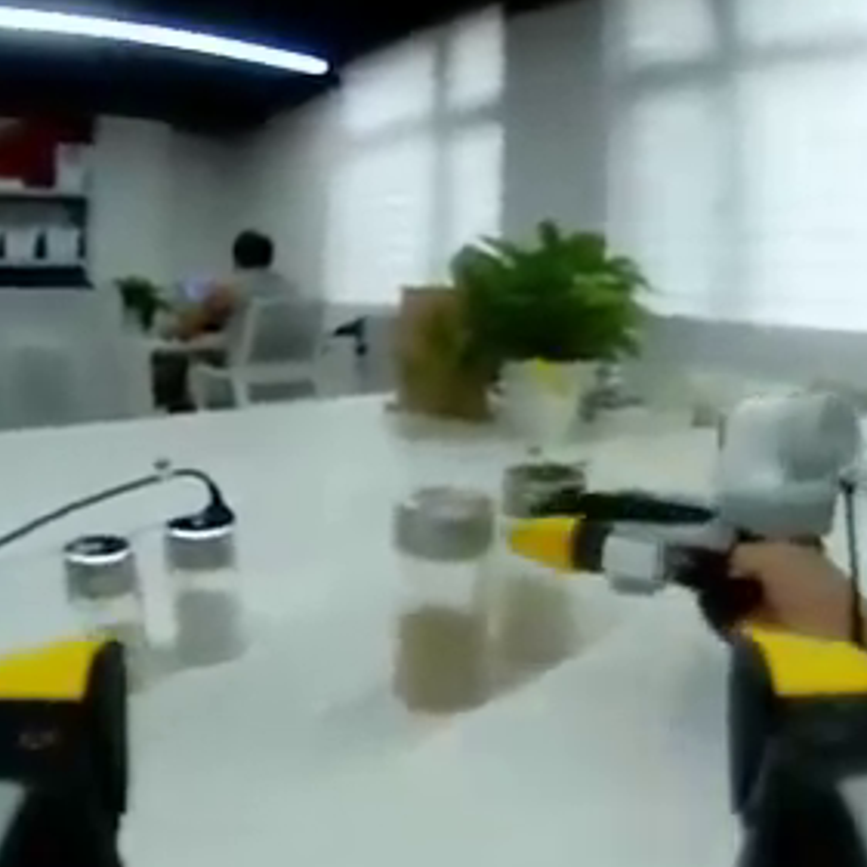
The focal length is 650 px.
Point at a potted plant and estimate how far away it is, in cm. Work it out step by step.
Location: (547, 306)
Endpoints: (485, 377), (599, 236)
Apparent size = √((599 - 485)² + (377 - 236)²) = 181 px
Physical size ≈ 31.8 cm
Distance from the camera = focal length · physical size / apparent size = 650 · 31.8 / 181 = 114.2 cm
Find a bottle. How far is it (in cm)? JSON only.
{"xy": [445, 526], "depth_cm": 31.9}
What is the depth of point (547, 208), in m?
3.090
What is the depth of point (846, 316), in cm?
205.0
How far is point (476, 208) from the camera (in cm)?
345.3
